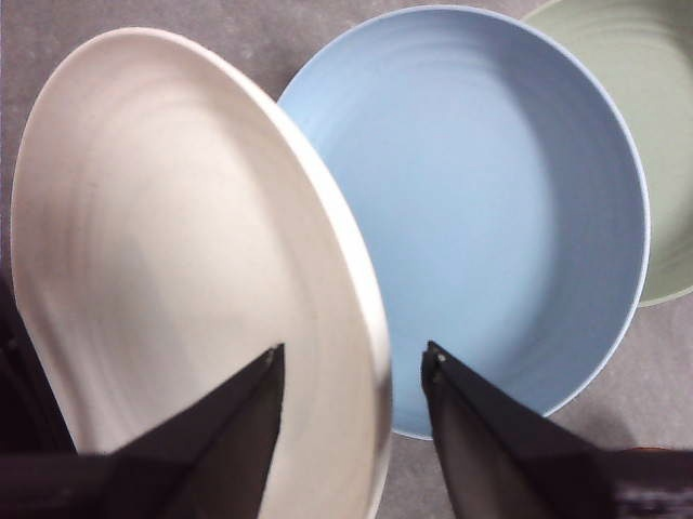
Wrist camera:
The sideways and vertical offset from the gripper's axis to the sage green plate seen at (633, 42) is 17 cm right and 9 cm up.
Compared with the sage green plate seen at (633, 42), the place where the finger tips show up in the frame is lower.
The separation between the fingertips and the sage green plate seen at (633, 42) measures 29 cm.
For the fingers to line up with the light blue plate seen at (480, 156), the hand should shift 6 cm right.
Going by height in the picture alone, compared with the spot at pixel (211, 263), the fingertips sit lower.
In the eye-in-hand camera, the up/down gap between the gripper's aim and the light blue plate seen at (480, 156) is 4 cm up.
